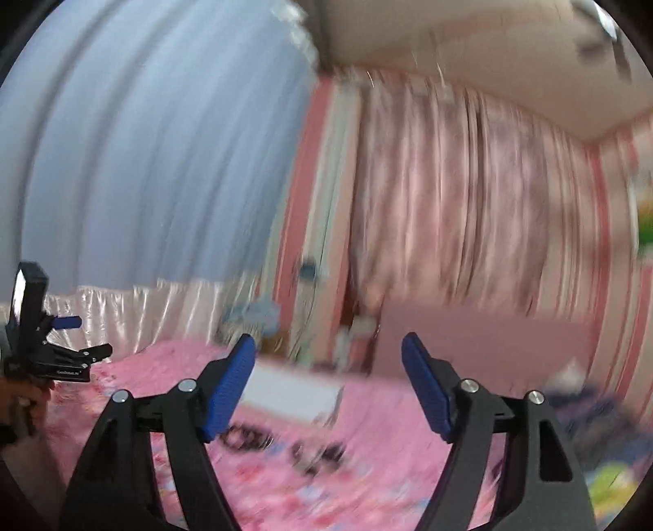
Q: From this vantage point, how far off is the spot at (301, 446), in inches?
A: Maybe 17.5 inches.
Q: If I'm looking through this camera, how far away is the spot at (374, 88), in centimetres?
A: 138.4 centimetres or so.
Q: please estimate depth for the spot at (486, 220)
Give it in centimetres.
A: Somewhere near 131.2 centimetres.
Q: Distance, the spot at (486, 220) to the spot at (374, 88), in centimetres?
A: Estimated: 114.9 centimetres.
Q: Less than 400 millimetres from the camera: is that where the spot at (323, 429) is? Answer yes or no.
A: no
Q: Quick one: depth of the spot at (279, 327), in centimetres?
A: Roughly 148.7 centimetres from the viewpoint.
